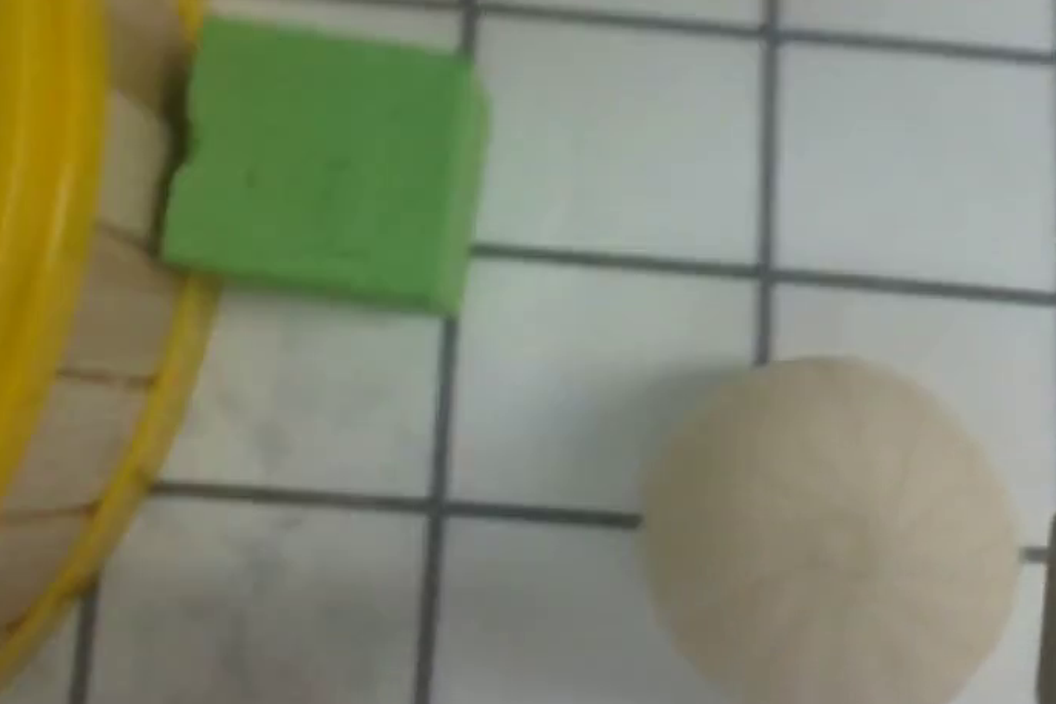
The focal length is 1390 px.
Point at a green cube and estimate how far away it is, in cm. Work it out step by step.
Position in the image: (325, 185)
Opposite edges: (308, 288), (350, 41)
Apparent span = √((350 − 308)² + (288 − 41)²) = 251 px
Physical span ≈ 3.6 cm
Distance = focal length × physical span ÷ apparent span = 1390 × 3.6 ÷ 251 = 19.9 cm
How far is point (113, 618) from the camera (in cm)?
21.5
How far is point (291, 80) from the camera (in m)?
0.198
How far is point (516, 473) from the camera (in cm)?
22.2
